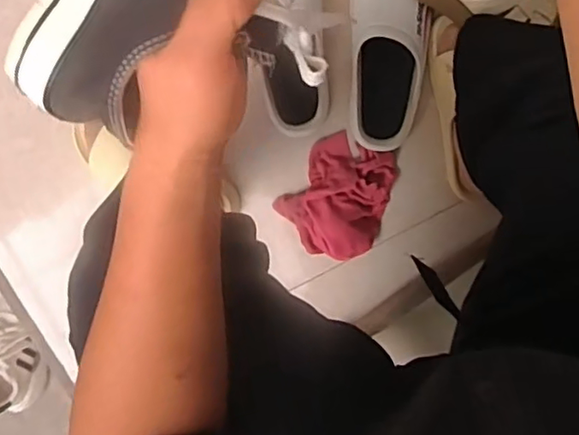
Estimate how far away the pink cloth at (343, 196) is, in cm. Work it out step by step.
Opposite edges: (359, 147), (311, 254)
True size: about 16.2 cm
Size in pixels = sqrt((359 - 311)^2 + (254 - 147)^2) = 117 px
Focal length: about 580 px
Depth = focal length * true size / size in pixels = 580 * 16.2 / 117 = 80.3 cm
